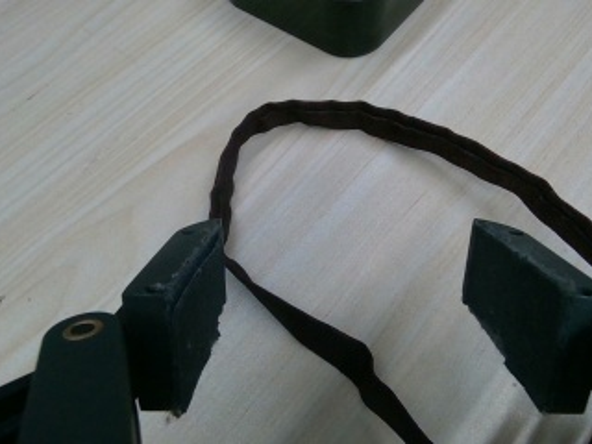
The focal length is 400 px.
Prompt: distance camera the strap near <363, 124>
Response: ~17.0 cm.

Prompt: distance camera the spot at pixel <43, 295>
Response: ~15.7 cm.

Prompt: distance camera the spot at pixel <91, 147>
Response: ~18.4 cm.

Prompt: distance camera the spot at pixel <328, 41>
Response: ~18.5 cm.

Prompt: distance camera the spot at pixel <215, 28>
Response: ~20.8 cm.

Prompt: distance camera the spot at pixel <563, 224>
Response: ~14.3 cm.

